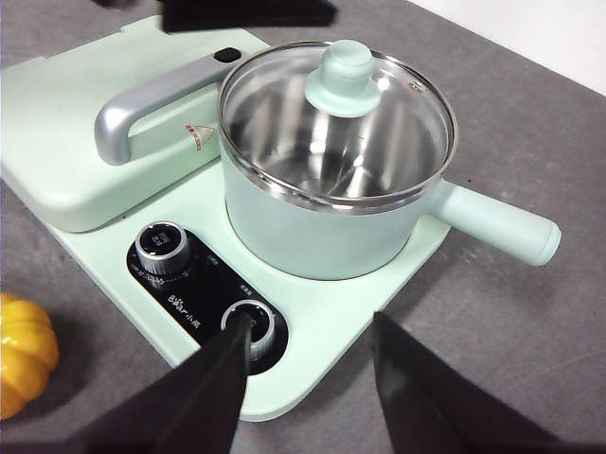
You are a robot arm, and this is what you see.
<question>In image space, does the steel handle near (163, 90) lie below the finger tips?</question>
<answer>No.</answer>
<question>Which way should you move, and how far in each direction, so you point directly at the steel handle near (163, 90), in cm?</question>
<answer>10.5cm to the left and 5.2cm up, roughly.</answer>
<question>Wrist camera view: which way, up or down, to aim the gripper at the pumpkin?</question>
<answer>That's a move down.</answer>
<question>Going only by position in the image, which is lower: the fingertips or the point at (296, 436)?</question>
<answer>The point at (296, 436) is lower in the image.</answer>
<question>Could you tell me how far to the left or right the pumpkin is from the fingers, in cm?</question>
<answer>17.5cm to the left, more or less.</answer>
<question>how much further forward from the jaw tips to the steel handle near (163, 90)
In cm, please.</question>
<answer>21.5cm in the pointing direction.</answer>
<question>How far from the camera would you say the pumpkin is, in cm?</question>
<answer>About 26.7cm from the camera.</answer>
